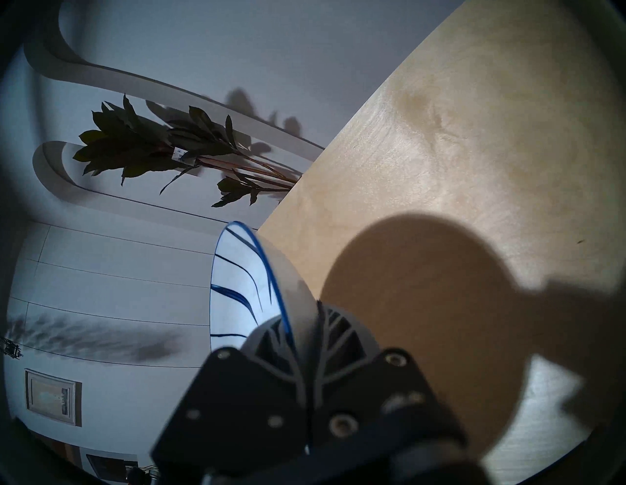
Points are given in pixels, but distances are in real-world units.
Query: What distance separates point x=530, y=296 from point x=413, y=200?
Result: Roughly 10.6cm
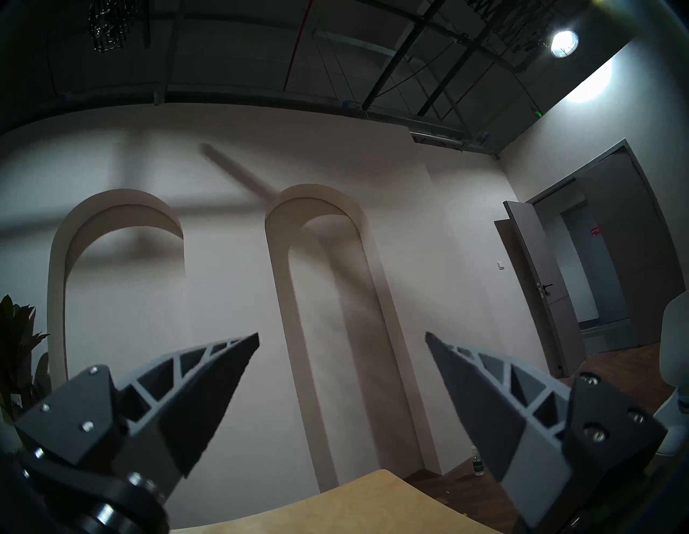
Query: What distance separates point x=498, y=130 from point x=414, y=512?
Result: Roughly 573.2cm
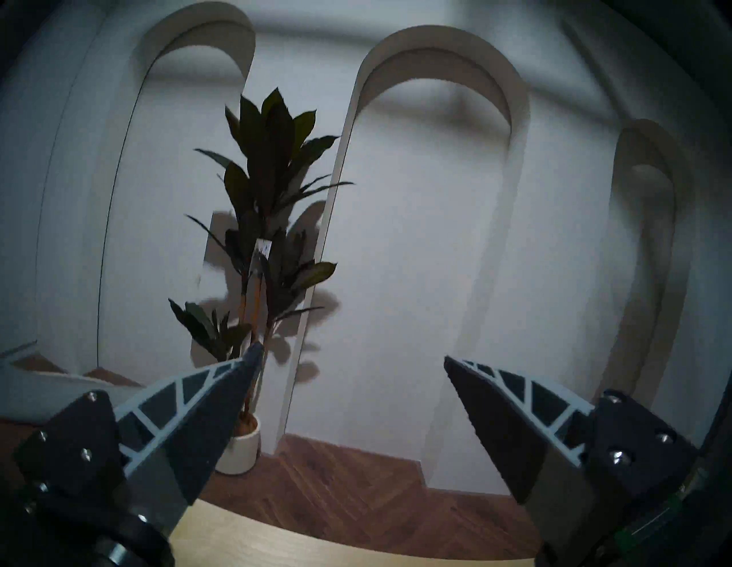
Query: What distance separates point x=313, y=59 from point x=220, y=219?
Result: Roughly 82.9cm
